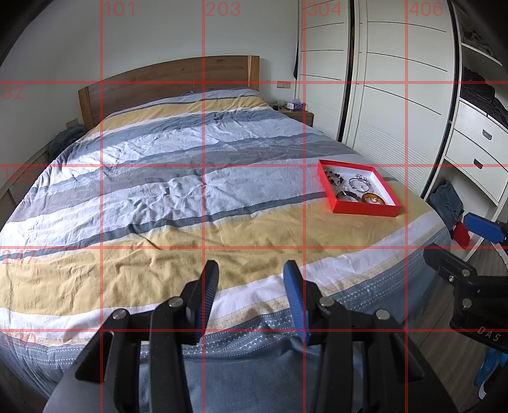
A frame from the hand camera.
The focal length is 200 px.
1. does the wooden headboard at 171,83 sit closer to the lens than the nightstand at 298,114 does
yep
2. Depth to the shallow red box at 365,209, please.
approx. 1.3 feet
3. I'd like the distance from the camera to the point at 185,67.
approx. 4.4 feet
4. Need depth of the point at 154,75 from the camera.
approx. 4.2 feet
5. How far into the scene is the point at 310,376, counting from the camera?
approx. 0.6 feet
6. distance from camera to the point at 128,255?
approx. 1.0 feet
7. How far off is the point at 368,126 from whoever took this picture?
approx. 3.9 feet
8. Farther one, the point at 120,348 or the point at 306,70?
the point at 306,70
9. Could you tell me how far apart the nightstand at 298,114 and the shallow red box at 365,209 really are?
approx. 5.4 feet
